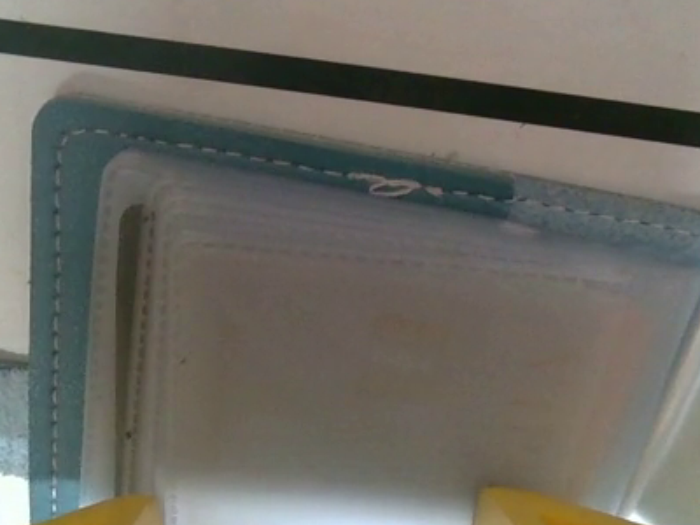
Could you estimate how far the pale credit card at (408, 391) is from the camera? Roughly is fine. 8 cm or so.
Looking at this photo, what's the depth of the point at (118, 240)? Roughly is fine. I'd say 8 cm.
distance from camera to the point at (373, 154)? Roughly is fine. Its depth is about 8 cm.
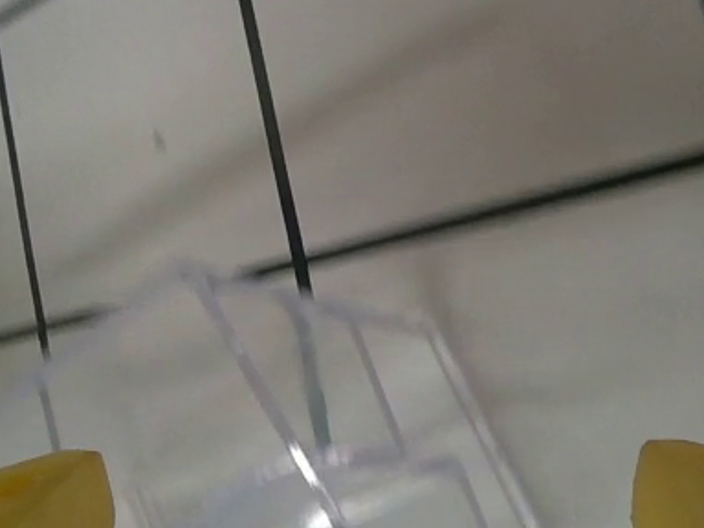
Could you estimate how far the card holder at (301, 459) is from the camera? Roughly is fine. 18 cm or so.
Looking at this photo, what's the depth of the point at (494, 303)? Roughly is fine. I'd say 15 cm.
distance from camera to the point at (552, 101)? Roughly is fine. Its depth is about 14 cm.
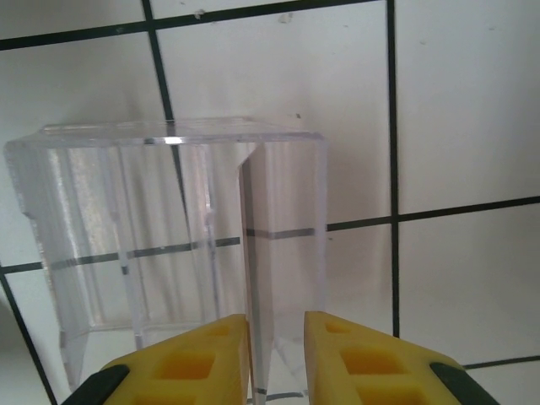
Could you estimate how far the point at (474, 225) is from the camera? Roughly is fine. 17 cm or so.
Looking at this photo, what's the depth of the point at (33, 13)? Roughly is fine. I'd say 13 cm.
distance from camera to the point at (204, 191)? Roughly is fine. Its depth is about 16 cm.
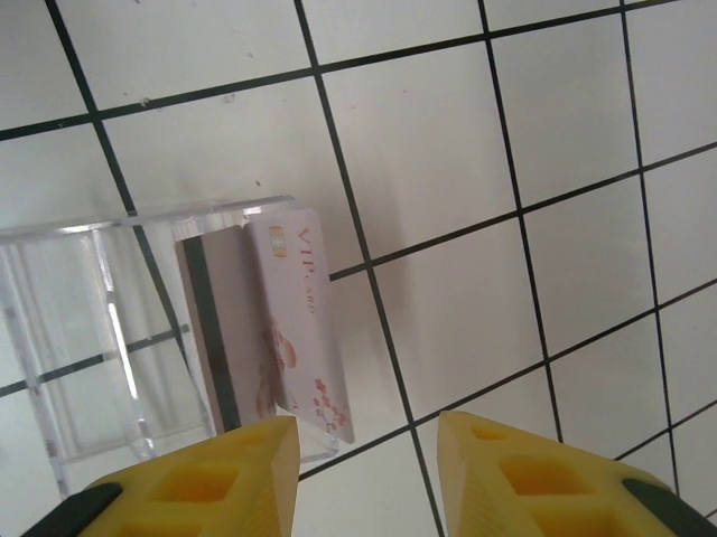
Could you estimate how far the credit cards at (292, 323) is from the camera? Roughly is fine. 18 cm or so.
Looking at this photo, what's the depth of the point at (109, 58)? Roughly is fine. I'd say 18 cm.
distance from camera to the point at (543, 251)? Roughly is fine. Its depth is about 27 cm.
